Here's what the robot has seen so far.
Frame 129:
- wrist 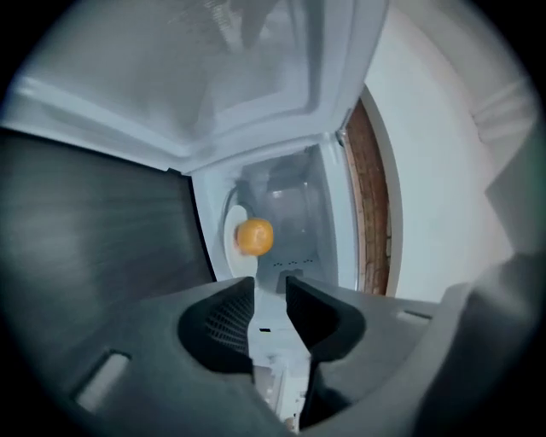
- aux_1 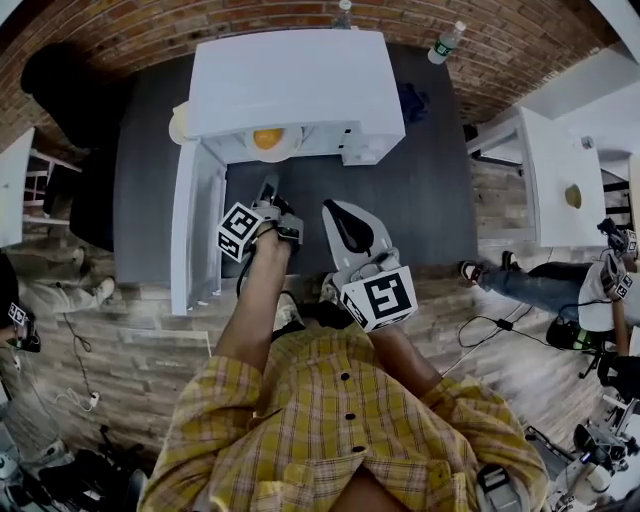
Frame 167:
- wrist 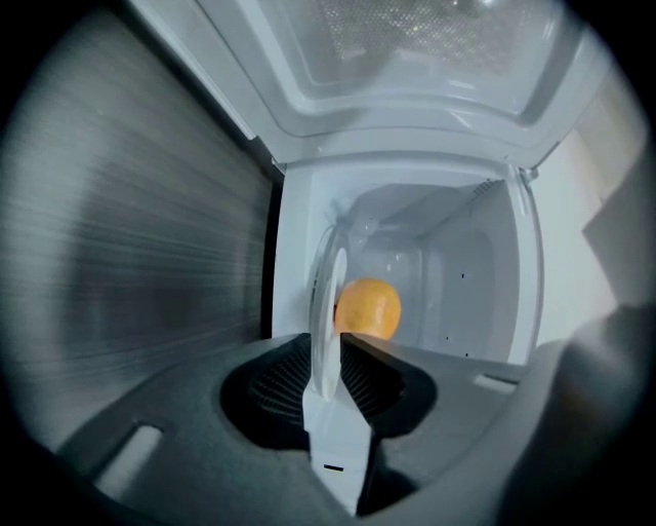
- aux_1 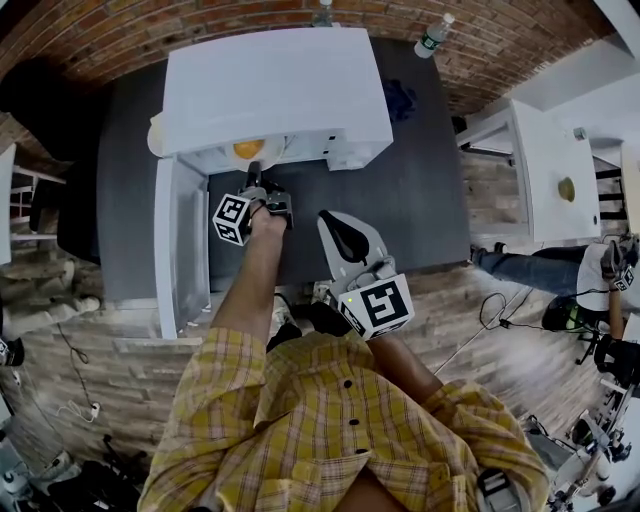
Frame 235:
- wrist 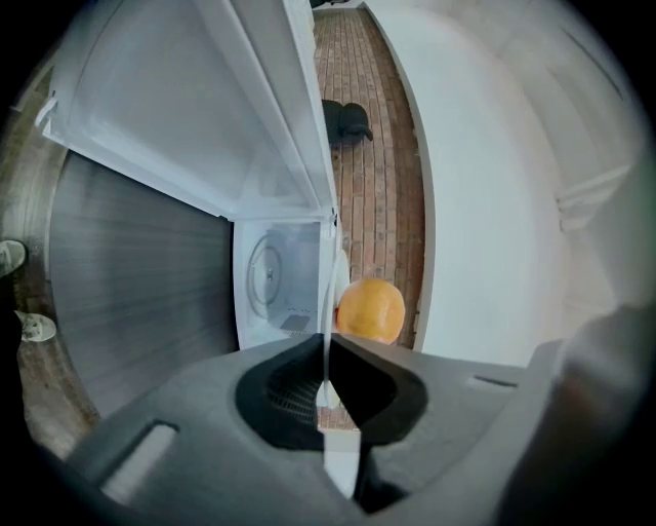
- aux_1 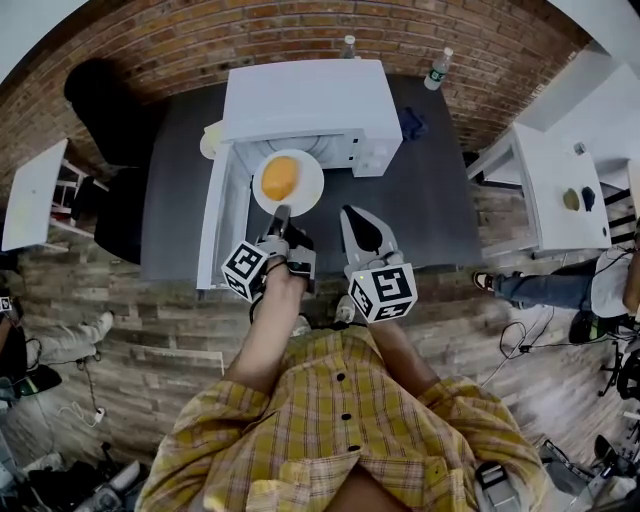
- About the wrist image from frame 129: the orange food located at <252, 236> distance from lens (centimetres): 21
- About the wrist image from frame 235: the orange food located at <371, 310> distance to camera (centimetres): 12
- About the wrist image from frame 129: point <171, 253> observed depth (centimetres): 15
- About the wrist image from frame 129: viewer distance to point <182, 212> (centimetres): 19
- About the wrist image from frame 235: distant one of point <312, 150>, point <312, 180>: point <312, 180>
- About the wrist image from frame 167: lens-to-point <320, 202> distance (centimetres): 14
